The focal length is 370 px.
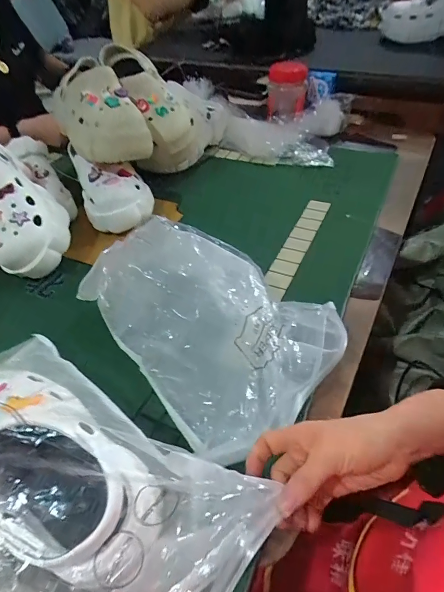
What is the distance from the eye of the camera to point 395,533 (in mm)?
359

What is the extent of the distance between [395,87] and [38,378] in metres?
1.015

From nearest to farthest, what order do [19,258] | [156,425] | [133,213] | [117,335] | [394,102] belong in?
[156,425] → [117,335] → [19,258] → [133,213] → [394,102]

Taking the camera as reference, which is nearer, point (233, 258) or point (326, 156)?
point (233, 258)

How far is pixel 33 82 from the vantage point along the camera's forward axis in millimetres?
1165

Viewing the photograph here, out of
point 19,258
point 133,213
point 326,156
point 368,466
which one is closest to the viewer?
point 368,466

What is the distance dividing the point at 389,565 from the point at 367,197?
0.769m

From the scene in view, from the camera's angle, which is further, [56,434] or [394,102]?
[394,102]

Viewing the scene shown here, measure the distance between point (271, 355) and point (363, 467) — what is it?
0.143m

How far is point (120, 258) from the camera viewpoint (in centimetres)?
51.5

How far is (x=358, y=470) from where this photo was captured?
0.275 m

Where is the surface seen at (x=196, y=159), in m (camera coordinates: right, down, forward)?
(-0.059, -0.313, 0.844)

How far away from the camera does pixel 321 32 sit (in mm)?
1326

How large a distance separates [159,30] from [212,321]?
1.424 metres

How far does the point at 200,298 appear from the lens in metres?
0.460

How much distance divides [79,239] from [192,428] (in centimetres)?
43.7

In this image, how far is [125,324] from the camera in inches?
18.70

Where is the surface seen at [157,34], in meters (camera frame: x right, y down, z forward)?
(-0.250, -1.010, 1.417)

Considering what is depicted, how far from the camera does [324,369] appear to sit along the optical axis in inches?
15.85

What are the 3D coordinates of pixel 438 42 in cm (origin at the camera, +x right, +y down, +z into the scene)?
(68.9, -80.5, 116.6)

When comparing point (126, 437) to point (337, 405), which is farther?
point (337, 405)

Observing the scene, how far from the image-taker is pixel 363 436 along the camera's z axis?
0.288 m

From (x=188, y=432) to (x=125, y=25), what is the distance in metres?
1.740
